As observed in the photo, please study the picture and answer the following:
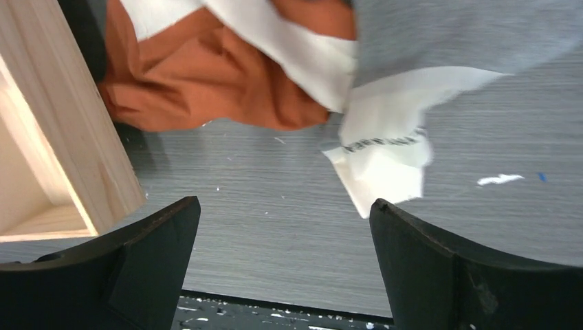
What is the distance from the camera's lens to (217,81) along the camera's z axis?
0.199 metres

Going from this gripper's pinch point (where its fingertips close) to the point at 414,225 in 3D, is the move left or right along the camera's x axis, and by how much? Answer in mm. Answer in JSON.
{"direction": "right", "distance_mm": 47}

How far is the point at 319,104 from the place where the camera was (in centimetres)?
20.3

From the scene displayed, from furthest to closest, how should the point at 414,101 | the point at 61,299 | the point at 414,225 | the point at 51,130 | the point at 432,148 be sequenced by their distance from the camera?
the point at 432,148 → the point at 51,130 → the point at 414,101 → the point at 414,225 → the point at 61,299

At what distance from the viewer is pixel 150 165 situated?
276mm

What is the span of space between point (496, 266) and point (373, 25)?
157mm

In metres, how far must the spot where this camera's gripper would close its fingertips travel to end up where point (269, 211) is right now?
0.123

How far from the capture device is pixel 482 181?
22.3 centimetres

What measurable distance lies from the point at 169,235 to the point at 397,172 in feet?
0.542

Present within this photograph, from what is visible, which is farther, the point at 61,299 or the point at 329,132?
the point at 329,132

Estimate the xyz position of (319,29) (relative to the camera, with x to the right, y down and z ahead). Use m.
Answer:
(0.019, -0.085, 0.182)

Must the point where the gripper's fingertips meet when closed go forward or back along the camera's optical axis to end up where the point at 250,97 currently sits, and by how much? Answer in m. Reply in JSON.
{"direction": "forward", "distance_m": 0.048}

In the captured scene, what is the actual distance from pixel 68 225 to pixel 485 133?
0.314m

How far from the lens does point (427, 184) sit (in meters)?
0.232

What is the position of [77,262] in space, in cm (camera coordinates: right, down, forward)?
(-4.9, 2.2, 6.9)

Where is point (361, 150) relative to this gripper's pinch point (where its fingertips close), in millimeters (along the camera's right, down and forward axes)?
(51, -30, 46)

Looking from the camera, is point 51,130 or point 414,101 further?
point 51,130

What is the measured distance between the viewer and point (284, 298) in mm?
305

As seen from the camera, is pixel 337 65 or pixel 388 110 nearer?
pixel 388 110

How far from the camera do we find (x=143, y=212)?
0.981 feet

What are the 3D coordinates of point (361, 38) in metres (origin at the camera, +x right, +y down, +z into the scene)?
(0.045, -0.079, 0.181)

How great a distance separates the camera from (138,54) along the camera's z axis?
0.226 m

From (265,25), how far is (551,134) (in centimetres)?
20.7

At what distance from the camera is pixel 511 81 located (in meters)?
0.195

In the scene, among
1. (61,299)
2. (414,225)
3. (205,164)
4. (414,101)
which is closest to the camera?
(61,299)

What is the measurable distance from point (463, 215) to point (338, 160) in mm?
109

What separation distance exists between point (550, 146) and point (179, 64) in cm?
26.4
